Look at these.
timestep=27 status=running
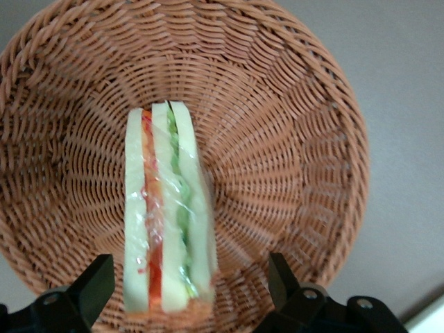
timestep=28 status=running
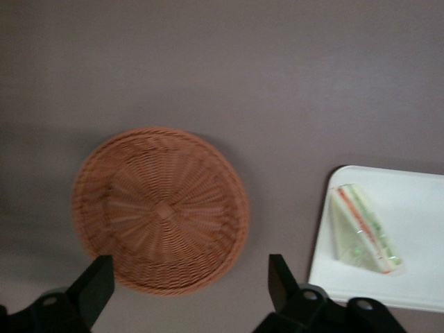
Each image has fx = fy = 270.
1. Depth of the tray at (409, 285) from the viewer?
about 0.514 m
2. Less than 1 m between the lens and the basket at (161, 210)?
yep
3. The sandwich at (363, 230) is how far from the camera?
about 0.485 m
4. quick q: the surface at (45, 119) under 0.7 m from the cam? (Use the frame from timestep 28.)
yep
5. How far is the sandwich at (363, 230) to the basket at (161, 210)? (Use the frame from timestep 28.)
about 0.367 m
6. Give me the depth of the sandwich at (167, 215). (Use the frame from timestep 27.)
about 0.153 m
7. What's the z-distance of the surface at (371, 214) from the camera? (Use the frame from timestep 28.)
about 0.480 m
